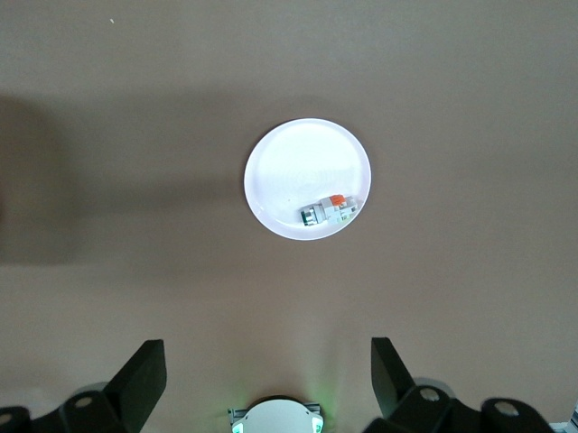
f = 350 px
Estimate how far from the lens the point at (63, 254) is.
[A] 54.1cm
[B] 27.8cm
[A]
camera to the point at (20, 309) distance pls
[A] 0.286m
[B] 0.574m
[B]
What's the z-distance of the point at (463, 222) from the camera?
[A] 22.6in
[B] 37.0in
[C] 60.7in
[A]
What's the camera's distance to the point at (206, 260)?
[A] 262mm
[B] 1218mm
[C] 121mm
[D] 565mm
[D]
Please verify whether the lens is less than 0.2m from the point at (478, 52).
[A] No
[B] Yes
[A]
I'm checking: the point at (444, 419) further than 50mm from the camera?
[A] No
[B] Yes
[B]
